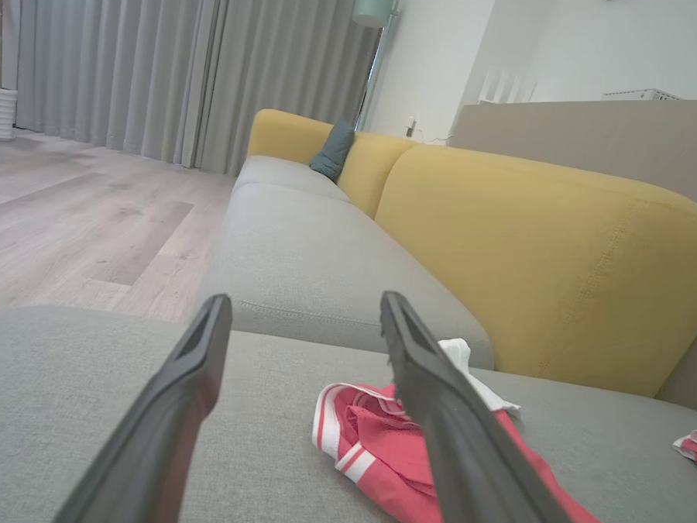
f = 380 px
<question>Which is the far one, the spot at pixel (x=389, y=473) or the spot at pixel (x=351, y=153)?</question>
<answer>spot at pixel (x=351, y=153)</answer>
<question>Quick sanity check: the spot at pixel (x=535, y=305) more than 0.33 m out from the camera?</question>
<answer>Yes.</answer>
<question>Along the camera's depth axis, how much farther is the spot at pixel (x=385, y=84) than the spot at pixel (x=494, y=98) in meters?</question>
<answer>1.25</answer>
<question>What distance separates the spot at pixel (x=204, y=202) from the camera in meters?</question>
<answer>2.36</answer>
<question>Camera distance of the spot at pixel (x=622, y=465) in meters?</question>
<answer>0.40</answer>
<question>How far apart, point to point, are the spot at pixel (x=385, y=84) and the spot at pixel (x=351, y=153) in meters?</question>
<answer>1.07</answer>
